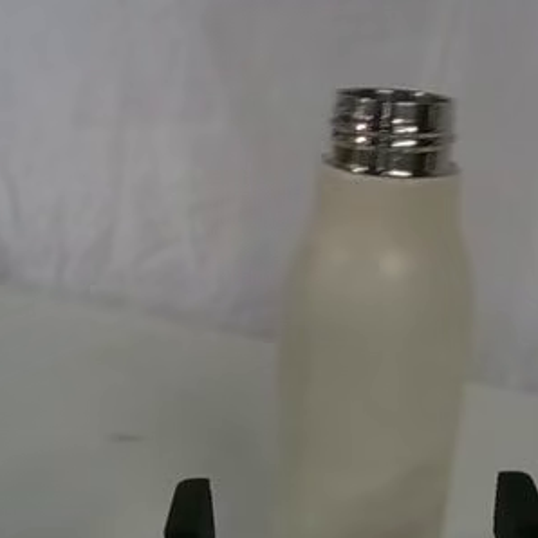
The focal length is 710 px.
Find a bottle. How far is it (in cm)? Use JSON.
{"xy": [380, 296], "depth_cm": 21.5}
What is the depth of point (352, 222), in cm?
21.5
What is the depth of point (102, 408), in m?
0.461
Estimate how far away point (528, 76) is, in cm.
50.4
